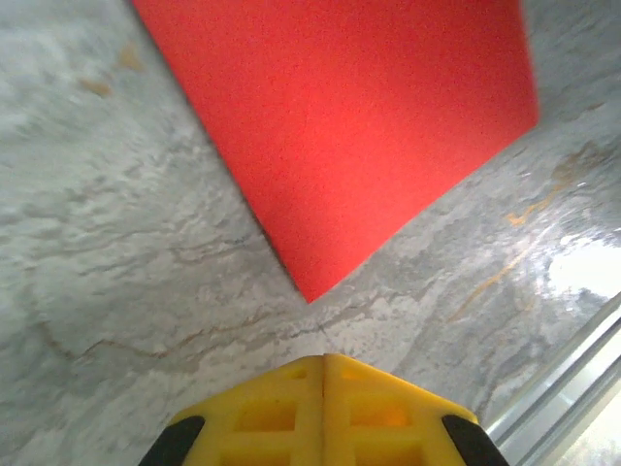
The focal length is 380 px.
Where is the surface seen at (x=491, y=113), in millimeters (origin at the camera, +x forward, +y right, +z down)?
(115, 54, -37)

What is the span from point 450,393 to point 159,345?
0.359ft

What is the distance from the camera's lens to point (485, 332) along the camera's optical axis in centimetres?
14.3

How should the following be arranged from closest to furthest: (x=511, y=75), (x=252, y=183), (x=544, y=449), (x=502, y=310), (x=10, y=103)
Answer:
(x=10, y=103)
(x=252, y=183)
(x=511, y=75)
(x=502, y=310)
(x=544, y=449)

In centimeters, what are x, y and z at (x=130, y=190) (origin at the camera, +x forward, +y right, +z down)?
(7.4, -3.6, -0.8)

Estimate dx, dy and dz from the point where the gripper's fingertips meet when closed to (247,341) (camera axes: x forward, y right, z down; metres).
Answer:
(0.002, -0.018, -0.008)

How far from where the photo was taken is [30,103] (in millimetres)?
63

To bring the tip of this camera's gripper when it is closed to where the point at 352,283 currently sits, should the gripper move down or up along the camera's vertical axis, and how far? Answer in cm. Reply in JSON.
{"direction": "up", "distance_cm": 2.1}

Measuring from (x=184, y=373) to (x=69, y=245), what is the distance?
0.039 m

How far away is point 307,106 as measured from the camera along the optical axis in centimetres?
8.6

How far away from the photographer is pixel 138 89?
0.070 m

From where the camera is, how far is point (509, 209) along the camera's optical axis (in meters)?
0.131

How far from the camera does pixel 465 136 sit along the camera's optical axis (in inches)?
4.42

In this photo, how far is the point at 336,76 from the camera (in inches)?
3.46

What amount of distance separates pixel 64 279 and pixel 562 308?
0.608 ft

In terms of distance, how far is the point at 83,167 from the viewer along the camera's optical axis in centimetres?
6.9

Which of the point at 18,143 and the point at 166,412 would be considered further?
the point at 166,412

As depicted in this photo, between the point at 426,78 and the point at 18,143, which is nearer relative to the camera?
the point at 18,143

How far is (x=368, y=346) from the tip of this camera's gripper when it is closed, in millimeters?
27

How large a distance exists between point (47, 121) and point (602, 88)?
0.173 m

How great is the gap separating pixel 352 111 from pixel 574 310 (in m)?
0.151

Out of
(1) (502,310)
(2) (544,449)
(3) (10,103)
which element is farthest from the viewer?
(2) (544,449)

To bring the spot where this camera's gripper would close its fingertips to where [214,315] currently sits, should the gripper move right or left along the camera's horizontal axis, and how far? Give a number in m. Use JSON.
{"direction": "left", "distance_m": 0.025}

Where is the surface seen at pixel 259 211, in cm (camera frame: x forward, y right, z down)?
(8.7, -1.3, -0.5)

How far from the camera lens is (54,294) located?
7.2cm

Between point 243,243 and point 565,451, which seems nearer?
point 243,243

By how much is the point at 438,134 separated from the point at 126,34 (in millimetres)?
79
